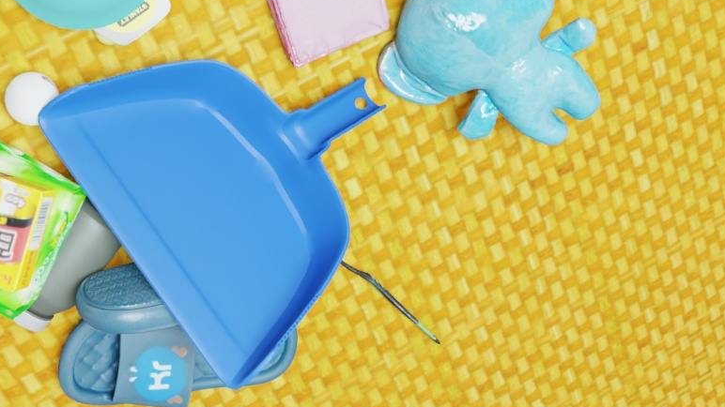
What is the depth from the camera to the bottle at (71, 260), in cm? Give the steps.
Edge pixels: (97, 211), (28, 330)
Physical span across the view ≈ 10.9 cm
Span in pixels = √((97 - 28)² + (330 - 211)²) = 138 px
Focal length ≈ 860 px
Depth = focal length × physical span / span in pixels = 860 × 10.9 / 138 = 67.9 cm
